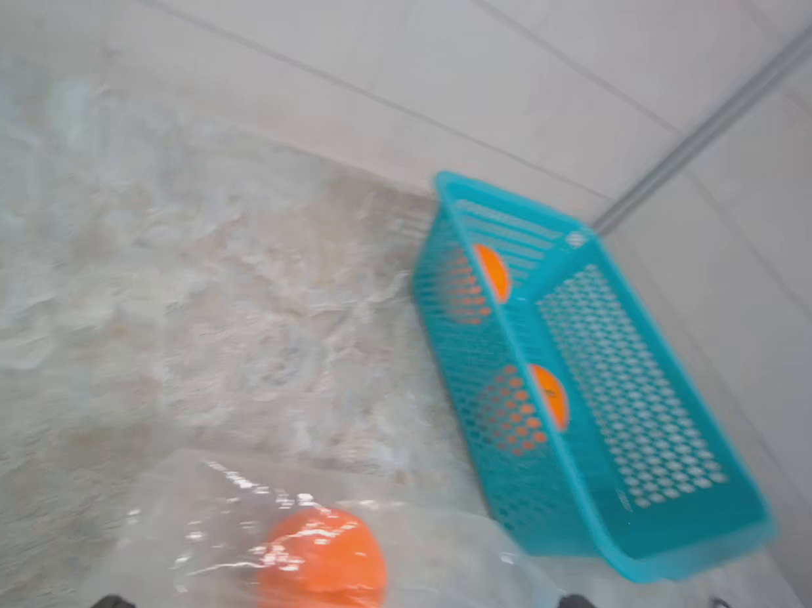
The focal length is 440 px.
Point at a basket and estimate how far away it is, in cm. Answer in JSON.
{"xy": [609, 467], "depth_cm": 48.1}
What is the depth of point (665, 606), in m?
0.42
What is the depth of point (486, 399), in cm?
37.0
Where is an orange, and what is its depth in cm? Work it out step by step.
Location: (325, 577)
Endpoints: (258, 572), (384, 595)
Span in the image = √((384 − 258)² + (595 − 572)²) = 128 px
Real span ≈ 7.3 cm
Depth = focal length × real span ÷ span in the image = 440 × 7.3 ÷ 128 = 25.1 cm
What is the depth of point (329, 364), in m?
0.37
